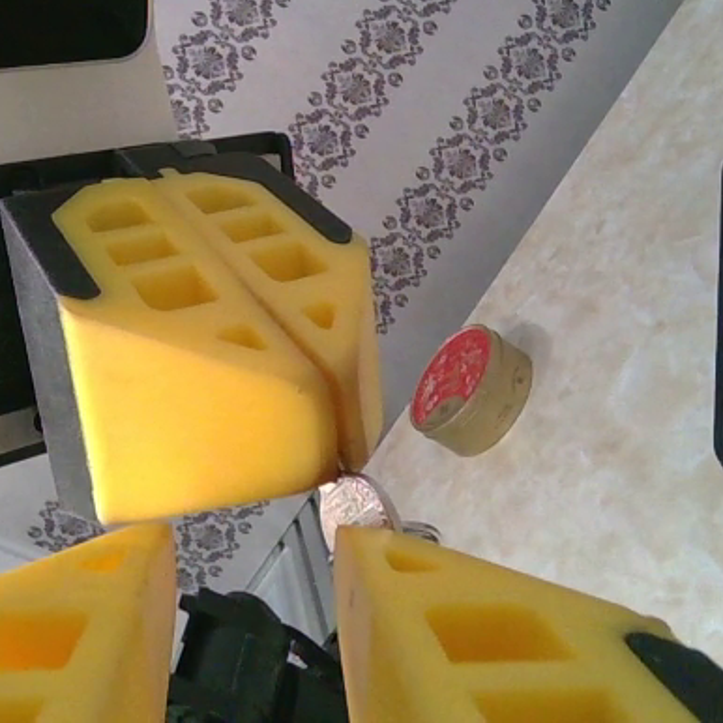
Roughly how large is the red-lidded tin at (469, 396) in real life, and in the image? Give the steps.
Actual size: about 9.2 cm
Edge pixels: (442, 444), (503, 339)
Size in pixels = sqrt((503 - 442)^2 + (444 - 339)^2) = 121 px
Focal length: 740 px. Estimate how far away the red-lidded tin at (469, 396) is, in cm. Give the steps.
Depth = focal length * actual size / size in pixels = 740 * 9.2 / 121 = 56.3 cm
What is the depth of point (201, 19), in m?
0.701
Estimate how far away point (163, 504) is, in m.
0.102
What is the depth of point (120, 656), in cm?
6.1
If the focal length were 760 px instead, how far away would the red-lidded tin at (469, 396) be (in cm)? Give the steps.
Depth = focal length * actual size / size in pixels = 760 * 9.2 / 121 = 57.8 cm
